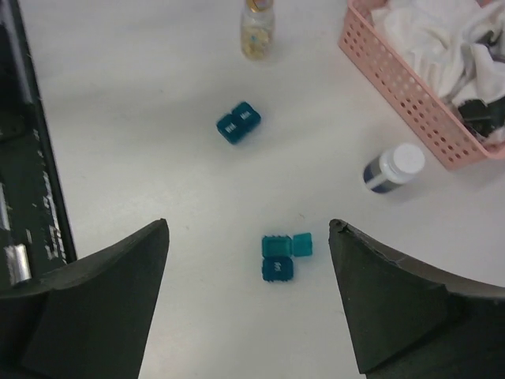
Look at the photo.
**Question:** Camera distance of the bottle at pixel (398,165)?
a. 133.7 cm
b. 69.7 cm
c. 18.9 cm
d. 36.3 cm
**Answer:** d. 36.3 cm

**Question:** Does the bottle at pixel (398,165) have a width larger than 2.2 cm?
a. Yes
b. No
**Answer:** a. Yes

